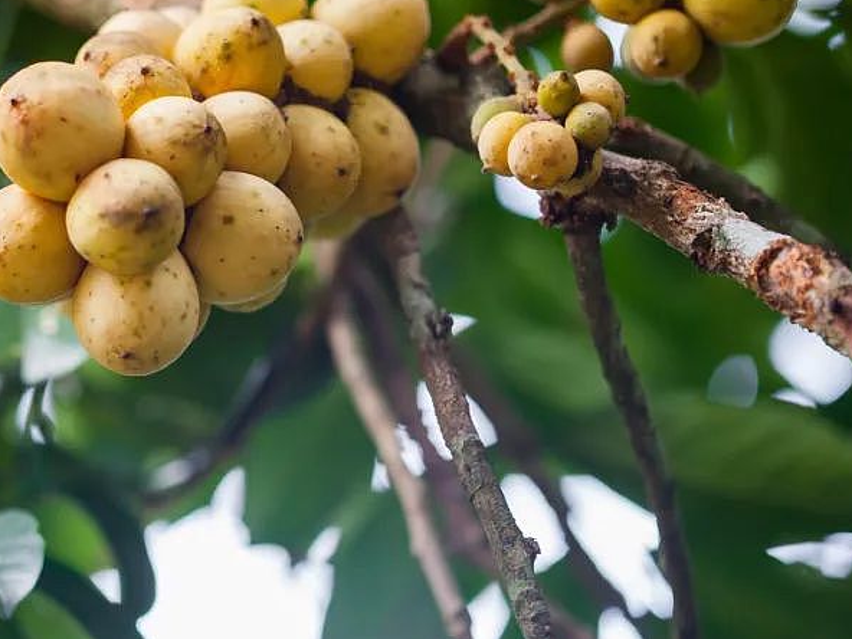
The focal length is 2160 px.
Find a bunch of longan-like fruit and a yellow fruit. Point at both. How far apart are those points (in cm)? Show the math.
Bunch of longan-like fruit: pixel (197, 154), depth ≈ 55.0 cm
Yellow fruit: pixel (53, 128), depth ≈ 54.3 cm
Gap across the image ≈ 3.7 cm
Depth gap = 55.0 - 54.3 = 0.7 cm
Distance = √(gap across the image² + depth gap²) = √(3.7² + 0.7²) = 3.8 cm
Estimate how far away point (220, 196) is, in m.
0.57
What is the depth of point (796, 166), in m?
0.77
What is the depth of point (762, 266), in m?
0.49
